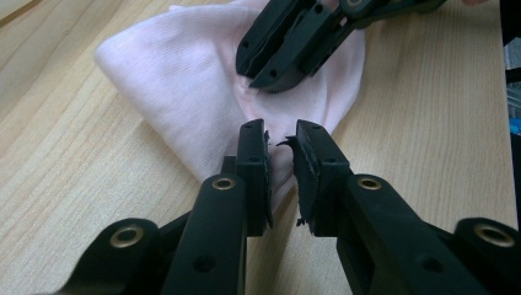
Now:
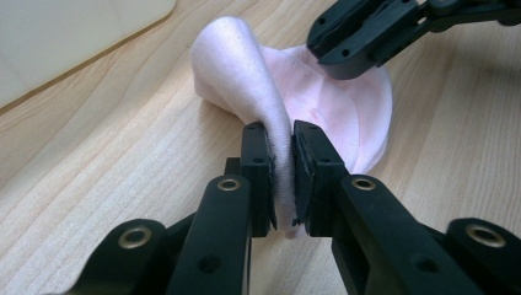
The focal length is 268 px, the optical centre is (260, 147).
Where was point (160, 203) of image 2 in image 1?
[31, 231]
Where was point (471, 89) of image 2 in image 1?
[401, 39]
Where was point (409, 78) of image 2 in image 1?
hidden
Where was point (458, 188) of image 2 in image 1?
[392, 150]
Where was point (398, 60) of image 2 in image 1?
hidden
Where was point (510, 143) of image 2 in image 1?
[443, 91]
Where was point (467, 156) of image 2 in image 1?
[400, 113]
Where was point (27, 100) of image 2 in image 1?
out of view
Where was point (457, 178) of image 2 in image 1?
[390, 139]
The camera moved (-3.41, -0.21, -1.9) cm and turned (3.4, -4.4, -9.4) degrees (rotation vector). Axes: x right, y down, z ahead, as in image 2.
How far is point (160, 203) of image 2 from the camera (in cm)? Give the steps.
In image 1: (31, 231)
Lens distortion: small
Corrected for the turn = (31, 231) rotated by (-3.4, 4.4, 9.4) degrees = (50, 207)
Parallax in x = 50 - 160 = -110 px
Pixels from centre = 50 - 260 = -210 px
Depth = (focal length × move right - pixels from centre × move ahead) / parallax = (268 × (-3.41) - (-210) × (-1.9)) / (-110) = (-913.88 - 399) / (-110) = -1312.88 / (-110) = 11.9 cm
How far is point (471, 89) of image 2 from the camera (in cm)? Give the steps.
In image 1: (401, 39)
Lens distortion: small
Corrected for the turn = (401, 39) rotated by (-3.4, 4.4, 9.4) degrees = (440, 79)
Parallax in x = 440 - 471 = -31 px
Pixels from centre = 440 - 260 = 180 px
Depth = (focal length × move right - pixels from centre × move ahead) / parallax = (268 × (-3.41) - 180 × (-1.9)) / (-31) = (-913.88 - (-342)) / (-31) = -571.88 / (-31) = 18.4 cm
